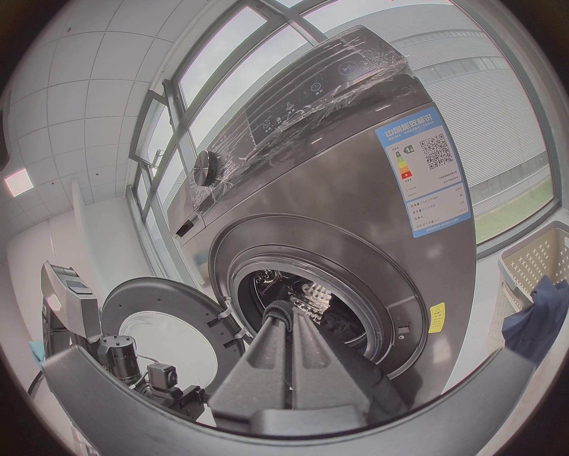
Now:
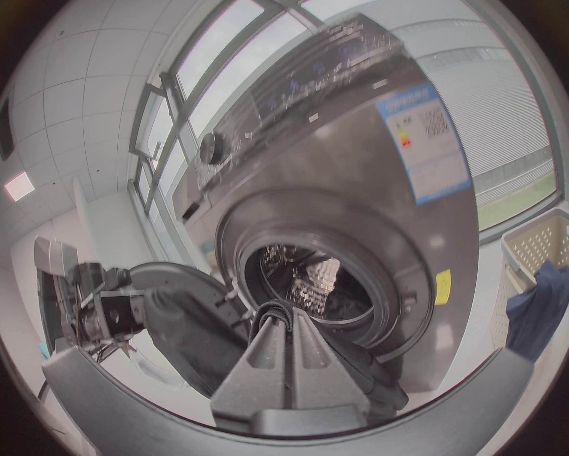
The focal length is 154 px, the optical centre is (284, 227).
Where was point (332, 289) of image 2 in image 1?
[327, 306]
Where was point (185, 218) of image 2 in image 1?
[179, 235]
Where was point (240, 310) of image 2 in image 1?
[233, 330]
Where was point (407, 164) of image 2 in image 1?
[406, 196]
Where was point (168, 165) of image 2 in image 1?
[167, 174]
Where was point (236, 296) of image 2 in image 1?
[229, 315]
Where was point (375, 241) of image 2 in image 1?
[369, 271]
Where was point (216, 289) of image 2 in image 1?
[209, 309]
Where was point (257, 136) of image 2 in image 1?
[251, 159]
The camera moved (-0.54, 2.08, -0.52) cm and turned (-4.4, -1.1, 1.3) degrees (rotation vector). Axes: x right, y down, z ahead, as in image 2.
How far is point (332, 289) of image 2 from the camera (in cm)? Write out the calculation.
Same point in image 1: (327, 306)
Lens distortion: too large to triangulate
Depth: about 59.6 cm
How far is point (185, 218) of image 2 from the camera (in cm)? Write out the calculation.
Same point in image 1: (179, 235)
Lens distortion: too large to triangulate
Depth: about 37.4 cm
